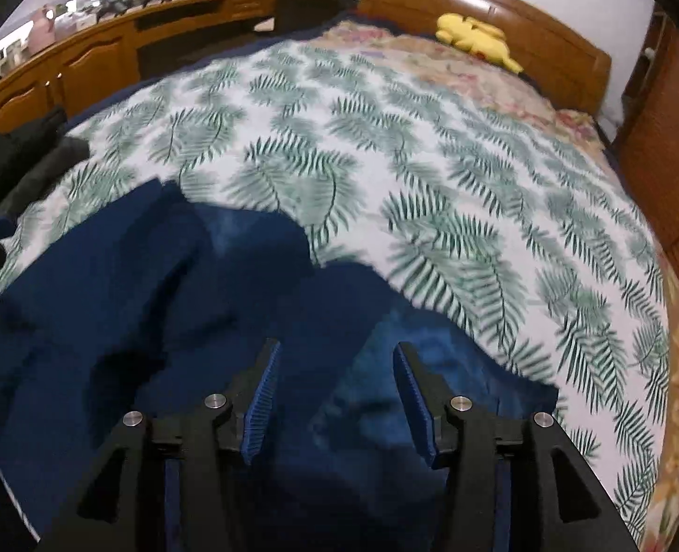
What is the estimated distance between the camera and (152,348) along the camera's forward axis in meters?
0.17

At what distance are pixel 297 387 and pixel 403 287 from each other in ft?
0.45

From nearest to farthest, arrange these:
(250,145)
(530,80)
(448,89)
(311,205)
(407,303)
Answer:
1. (407,303)
2. (311,205)
3. (250,145)
4. (448,89)
5. (530,80)

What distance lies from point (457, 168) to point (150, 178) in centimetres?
42.6

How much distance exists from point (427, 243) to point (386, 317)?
0.416 feet

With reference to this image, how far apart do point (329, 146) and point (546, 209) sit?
0.35 metres

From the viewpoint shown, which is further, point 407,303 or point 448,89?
point 448,89

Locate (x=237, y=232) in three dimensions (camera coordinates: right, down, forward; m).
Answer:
(-0.085, -0.036, 0.229)

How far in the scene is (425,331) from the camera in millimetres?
198

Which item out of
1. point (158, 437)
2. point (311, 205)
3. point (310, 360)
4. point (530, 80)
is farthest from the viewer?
point (530, 80)

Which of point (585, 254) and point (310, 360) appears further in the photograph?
point (585, 254)

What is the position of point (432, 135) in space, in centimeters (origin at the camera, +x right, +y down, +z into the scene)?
(16.4, -24.7, 44.8)

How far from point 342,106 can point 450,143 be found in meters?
0.20

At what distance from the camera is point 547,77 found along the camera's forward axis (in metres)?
0.93

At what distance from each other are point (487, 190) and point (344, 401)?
354 millimetres

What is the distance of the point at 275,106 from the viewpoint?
429 millimetres

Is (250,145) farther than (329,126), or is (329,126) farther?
(329,126)

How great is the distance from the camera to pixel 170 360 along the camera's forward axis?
0.563ft

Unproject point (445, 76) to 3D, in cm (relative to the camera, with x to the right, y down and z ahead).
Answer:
(38.3, -71.5, 81.0)

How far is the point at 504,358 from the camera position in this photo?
0.23 m

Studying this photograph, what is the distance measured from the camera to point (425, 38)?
0.99 metres

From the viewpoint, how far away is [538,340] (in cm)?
23.7

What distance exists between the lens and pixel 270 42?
768 millimetres
